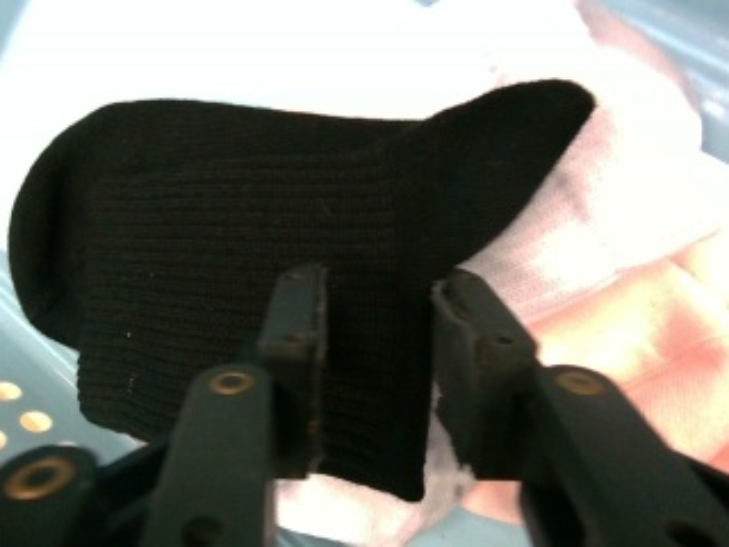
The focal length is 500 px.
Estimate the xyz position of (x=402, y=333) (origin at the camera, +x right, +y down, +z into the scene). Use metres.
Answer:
(0.007, 0.011, 0.093)

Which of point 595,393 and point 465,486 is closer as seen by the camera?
point 595,393

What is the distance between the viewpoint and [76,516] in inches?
1.89

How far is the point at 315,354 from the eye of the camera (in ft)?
0.235

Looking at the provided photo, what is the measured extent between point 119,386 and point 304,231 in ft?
0.211

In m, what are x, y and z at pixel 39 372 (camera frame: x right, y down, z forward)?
(-0.112, 0.034, 0.162)

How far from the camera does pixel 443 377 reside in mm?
87

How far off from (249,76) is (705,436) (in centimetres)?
15.2

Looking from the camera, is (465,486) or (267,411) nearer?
(267,411)

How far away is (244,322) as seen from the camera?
0.103m

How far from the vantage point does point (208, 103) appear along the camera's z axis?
121mm

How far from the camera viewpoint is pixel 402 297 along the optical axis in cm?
9.3

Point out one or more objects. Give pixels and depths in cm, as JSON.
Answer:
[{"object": "black sock", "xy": [192, 229], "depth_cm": 11.1}]

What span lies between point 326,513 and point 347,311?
69 mm

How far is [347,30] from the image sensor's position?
145 mm

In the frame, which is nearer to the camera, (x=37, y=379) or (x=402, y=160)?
(x=402, y=160)

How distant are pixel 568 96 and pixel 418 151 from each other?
32 mm

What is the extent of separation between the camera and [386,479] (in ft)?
0.308
